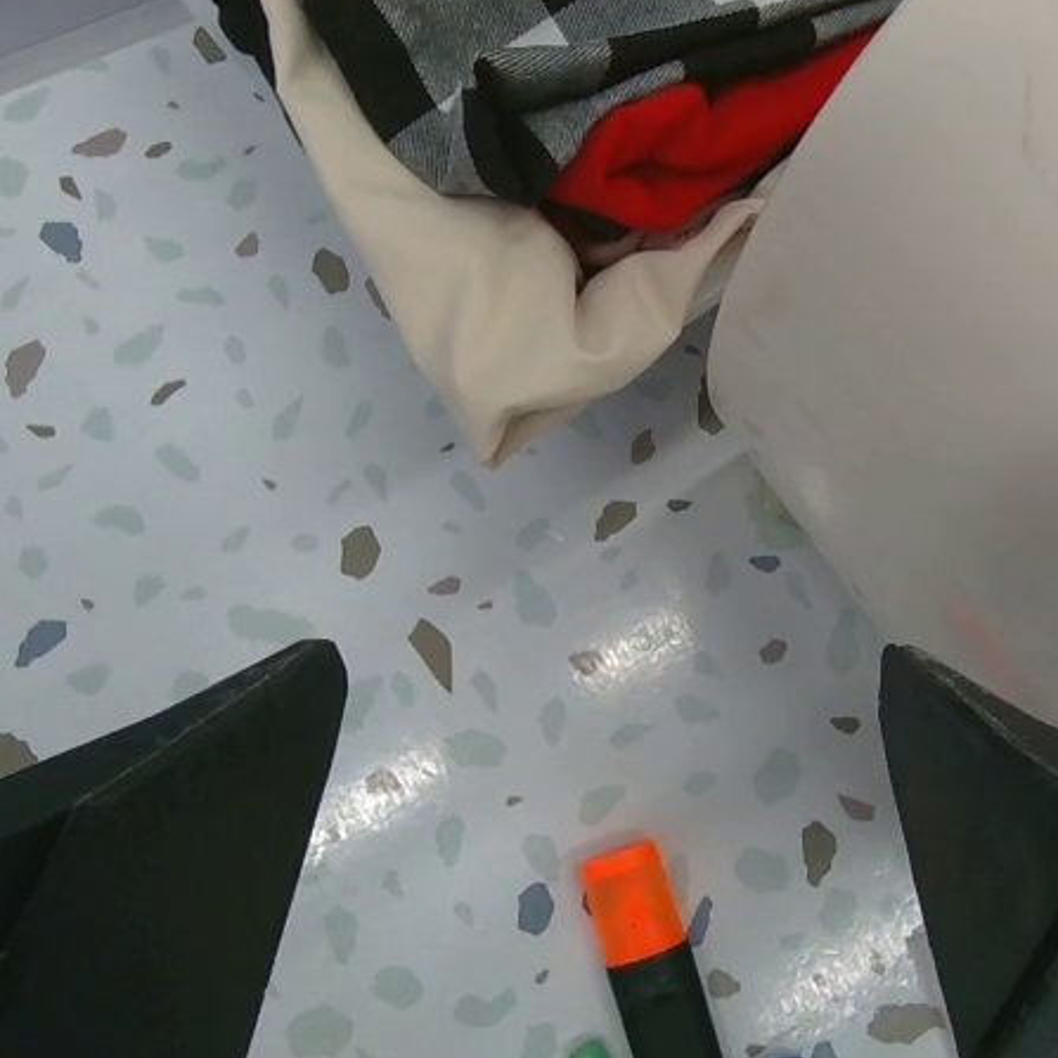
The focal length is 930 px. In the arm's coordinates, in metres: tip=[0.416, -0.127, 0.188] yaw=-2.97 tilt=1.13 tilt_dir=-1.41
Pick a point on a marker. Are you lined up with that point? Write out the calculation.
Marker: pixel (635, 914)
Spot straight below the gripper: (613, 725)
Error right in the image: about 0.007 m
Error up in the image: about -0.059 m
Image right, in the arm's axes = (cos(yaw), sin(yaw)) = (cos(-2.97), sin(-2.97)) = (-0.985, -0.171)
Image up, in the arm's axes = (-sin(yaw), cos(yaw)) = (0.171, -0.985)
Move = error right * image right + error up * image up = 0.007 * (-0.985, -0.171) + (-0.059) * (0.171, -0.985) = (-0.017, 0.057) m
Goal = tip + move = (0.416, -0.127) + (-0.017, 0.057) = (0.399, -0.070) m
Length of the move = sqrt((-0.017)^2 + 0.057^2) = 0.059 m
Lined up (within 0.02 m)? 0.059 >= 0.02, so no
